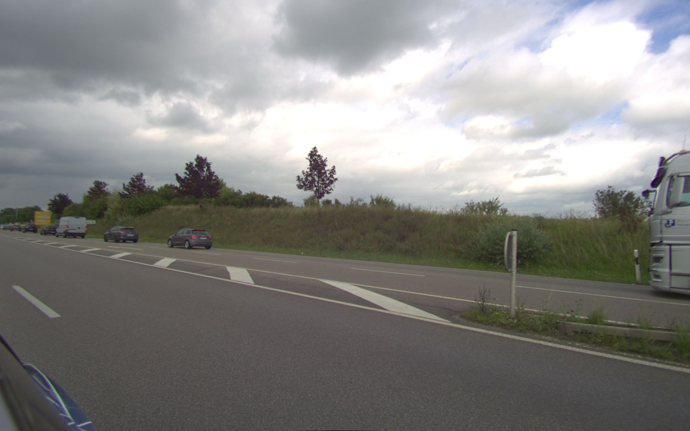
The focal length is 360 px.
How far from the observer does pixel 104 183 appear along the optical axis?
71.7 meters

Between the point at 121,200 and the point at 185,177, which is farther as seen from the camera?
the point at 121,200

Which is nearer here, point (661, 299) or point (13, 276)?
point (661, 299)

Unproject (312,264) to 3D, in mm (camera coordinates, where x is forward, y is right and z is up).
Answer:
(14989, -1153, -2055)

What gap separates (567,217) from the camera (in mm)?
19797

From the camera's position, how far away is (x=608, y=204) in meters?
22.0

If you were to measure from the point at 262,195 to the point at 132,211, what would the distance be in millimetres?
24081

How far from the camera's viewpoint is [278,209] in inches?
1634

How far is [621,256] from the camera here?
1496cm

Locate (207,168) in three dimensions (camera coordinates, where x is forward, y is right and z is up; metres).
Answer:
(44.15, -16.30, 5.49)

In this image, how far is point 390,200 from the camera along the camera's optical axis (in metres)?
32.5

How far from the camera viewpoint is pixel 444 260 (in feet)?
61.4

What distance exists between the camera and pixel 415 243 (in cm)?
2073

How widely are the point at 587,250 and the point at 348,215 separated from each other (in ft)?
51.7

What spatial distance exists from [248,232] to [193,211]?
1906 centimetres

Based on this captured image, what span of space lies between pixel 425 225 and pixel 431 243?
2276 mm

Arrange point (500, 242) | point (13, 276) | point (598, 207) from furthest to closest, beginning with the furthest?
1. point (598, 207)
2. point (500, 242)
3. point (13, 276)

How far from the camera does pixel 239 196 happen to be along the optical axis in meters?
50.3

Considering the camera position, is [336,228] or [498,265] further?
[336,228]

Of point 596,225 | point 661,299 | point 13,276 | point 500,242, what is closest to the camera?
point 661,299

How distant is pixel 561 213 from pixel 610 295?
11.4m

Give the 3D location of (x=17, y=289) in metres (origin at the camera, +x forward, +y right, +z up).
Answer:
(7.94, -7.14, -1.62)

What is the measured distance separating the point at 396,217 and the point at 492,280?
14.3 meters
